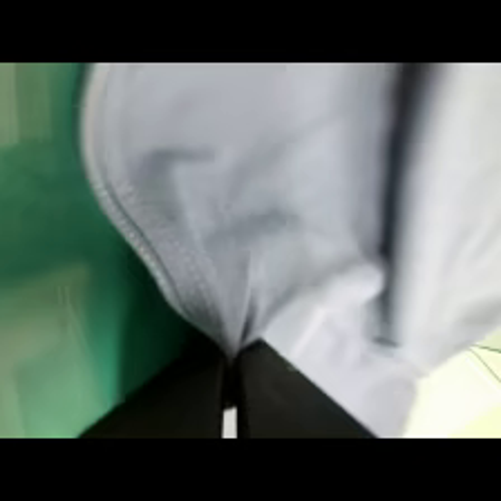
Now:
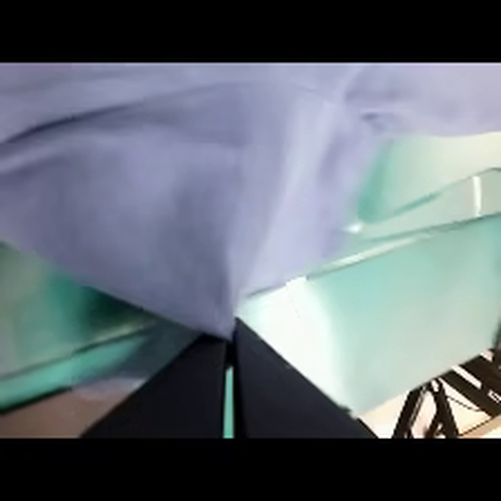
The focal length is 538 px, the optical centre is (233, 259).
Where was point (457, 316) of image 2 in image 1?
out of view
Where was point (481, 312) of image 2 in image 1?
out of view
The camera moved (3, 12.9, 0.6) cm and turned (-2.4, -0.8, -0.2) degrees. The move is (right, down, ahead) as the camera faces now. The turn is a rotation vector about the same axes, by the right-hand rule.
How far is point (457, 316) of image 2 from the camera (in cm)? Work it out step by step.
Match in image 1: out of view, so can't triangulate
Depth ≈ 50.7 cm
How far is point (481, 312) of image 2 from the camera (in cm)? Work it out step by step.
Match in image 1: out of view, so can't triangulate
Depth ≈ 53.1 cm
